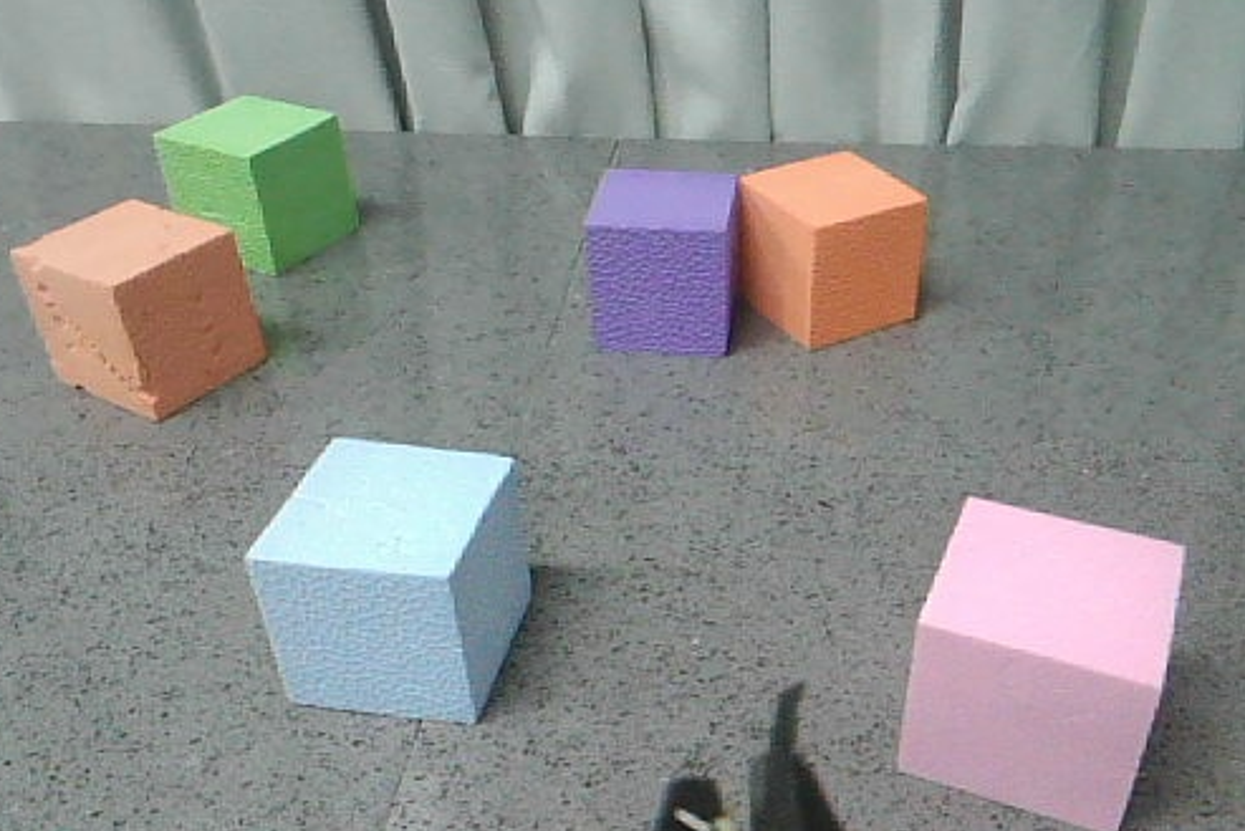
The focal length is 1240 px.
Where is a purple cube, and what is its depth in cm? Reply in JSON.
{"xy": [660, 228], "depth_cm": 51.3}
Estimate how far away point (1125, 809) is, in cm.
35.1
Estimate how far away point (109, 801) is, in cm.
35.5
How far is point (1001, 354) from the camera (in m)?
0.549
